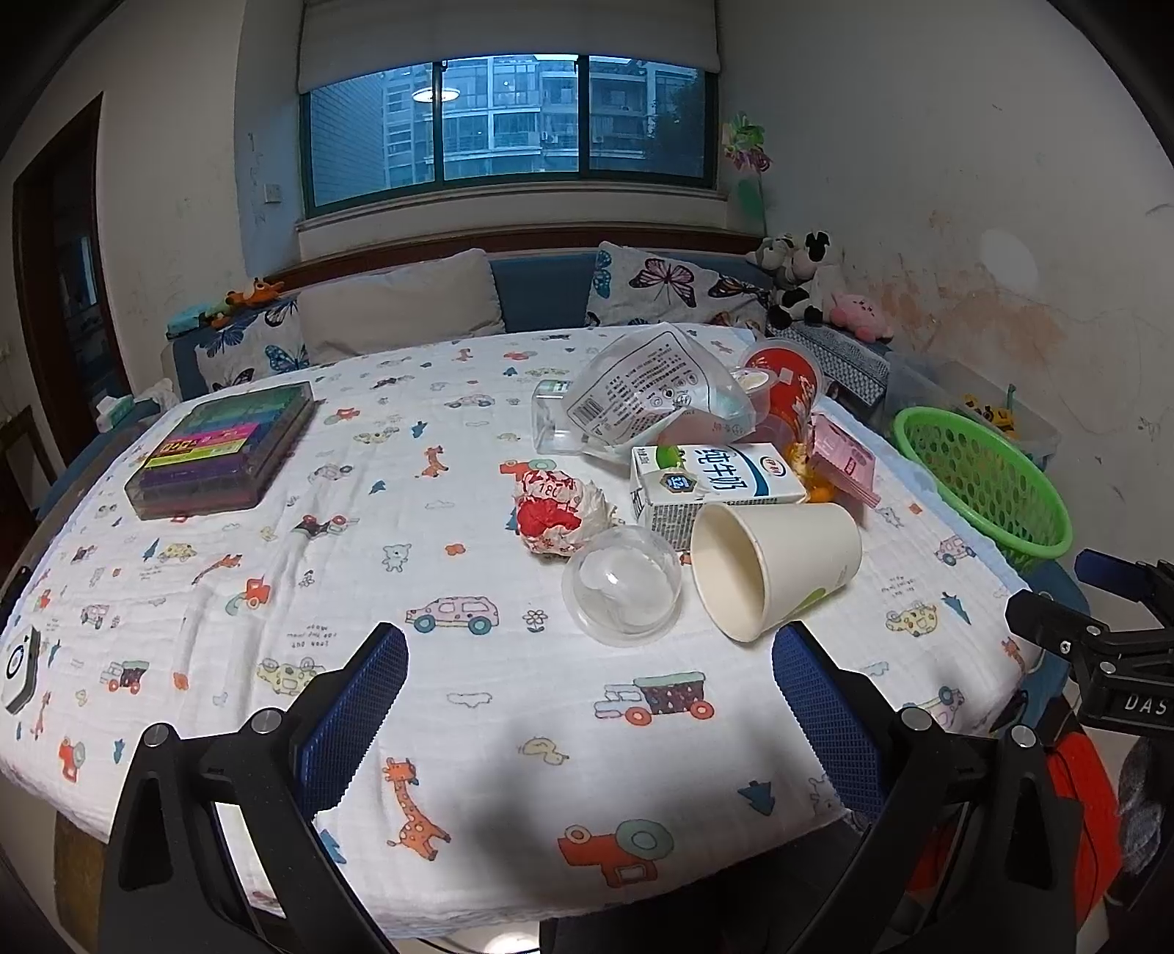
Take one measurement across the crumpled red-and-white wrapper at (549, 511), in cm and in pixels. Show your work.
True span: about 5.2 cm
Edge pixels: (518, 533), (593, 482)
Span in the image = sqrt((593 - 518)^2 + (533 - 482)^2) = 91 px
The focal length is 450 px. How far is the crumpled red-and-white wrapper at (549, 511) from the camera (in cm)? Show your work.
Distance = focal length * true span / span in the image = 450 * 5.2 / 91 = 25.7 cm
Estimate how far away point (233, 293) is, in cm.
107.9
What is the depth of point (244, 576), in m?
0.258
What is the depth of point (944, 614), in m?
0.226
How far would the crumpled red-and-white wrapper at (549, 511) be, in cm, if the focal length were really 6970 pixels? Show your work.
Distance = focal length * true span / span in the image = 6970 * 5.2 / 91 = 398.3 cm
